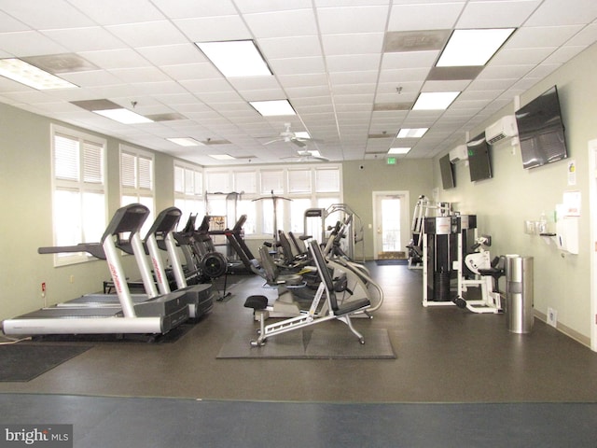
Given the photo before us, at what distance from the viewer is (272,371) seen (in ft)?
11.8

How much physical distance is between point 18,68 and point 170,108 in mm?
1987

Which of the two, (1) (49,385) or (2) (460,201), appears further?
(2) (460,201)

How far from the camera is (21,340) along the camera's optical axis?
4727 millimetres

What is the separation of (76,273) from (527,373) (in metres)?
6.68

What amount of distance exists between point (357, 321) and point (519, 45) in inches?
143

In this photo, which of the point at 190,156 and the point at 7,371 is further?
the point at 190,156

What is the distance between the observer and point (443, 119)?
6.99 m

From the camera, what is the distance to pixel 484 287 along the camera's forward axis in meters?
6.00

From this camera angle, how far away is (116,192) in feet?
25.9

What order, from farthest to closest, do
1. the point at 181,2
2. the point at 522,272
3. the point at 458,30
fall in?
the point at 522,272 > the point at 458,30 > the point at 181,2

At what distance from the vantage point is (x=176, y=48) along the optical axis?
3900mm

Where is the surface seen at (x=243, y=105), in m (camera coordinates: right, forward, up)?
(-0.81, 5.92, 1.76)

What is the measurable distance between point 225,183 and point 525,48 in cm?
967

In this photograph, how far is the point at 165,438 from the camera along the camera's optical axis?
252cm

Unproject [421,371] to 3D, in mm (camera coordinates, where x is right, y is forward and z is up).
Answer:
(1094, 3549, -1310)

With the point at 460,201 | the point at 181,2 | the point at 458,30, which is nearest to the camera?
the point at 181,2

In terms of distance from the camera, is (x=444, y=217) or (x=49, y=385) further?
(x=444, y=217)

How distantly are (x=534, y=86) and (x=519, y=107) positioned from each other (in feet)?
1.55

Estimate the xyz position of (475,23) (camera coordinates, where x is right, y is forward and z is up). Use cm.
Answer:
(155, 349, 176)

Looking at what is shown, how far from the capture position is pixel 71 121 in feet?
21.7

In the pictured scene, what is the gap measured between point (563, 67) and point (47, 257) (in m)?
7.39

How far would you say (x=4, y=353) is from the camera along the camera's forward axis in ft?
13.9
